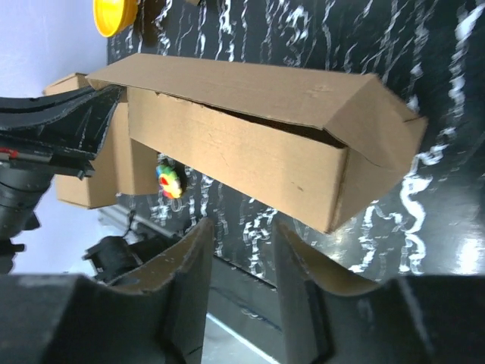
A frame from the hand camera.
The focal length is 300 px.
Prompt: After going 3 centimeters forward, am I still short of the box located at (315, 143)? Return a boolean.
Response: True

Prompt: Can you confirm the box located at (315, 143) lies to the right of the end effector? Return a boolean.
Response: True

